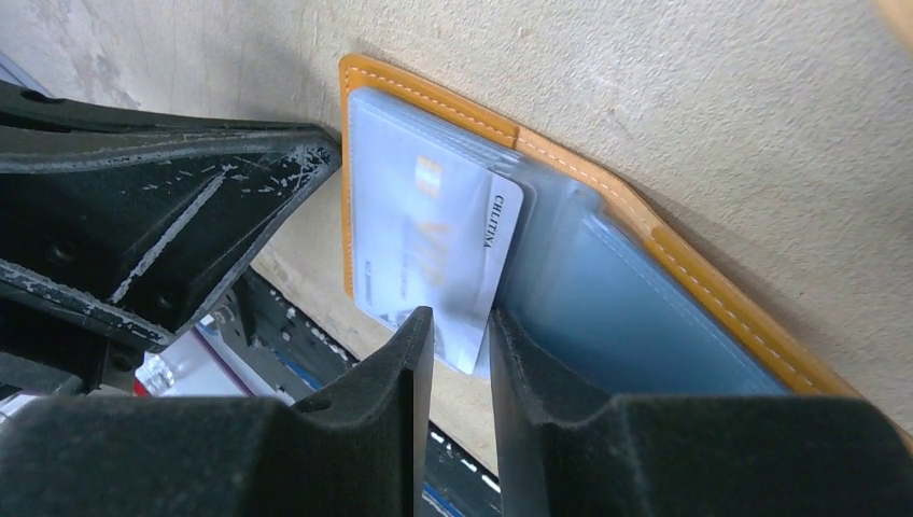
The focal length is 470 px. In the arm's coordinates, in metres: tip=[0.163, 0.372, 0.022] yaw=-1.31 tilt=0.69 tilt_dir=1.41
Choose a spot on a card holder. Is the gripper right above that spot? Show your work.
Card holder: pixel (727, 352)
Spot straight below the gripper: (460, 313)
Offset right in the picture ~ 0.072 m
Offset up in the picture ~ 0.028 m, after correcting for the viewing angle (in raw pixels, the point is below the landing spot)
Picture right, in the arm's axes = (cos(yaw), sin(yaw)) = (cos(-1.31), sin(-1.31)) = (0.258, -0.966)
Picture up, in the arm's axes = (-sin(yaw), cos(yaw)) = (0.966, 0.258)
Move = offset right * picture right + offset up * picture up = 0.072 * (0.258, -0.966) + 0.028 * (0.966, 0.258) = (0.046, -0.062) m
New position = tip + move = (0.163, 0.372) + (0.046, -0.062) = (0.209, 0.310) m
Distance to move = sqrt(0.046**2 + (-0.062)**2) = 0.077 m
Lined up (within 0.02 m)? 0.077 >= 0.02, so no
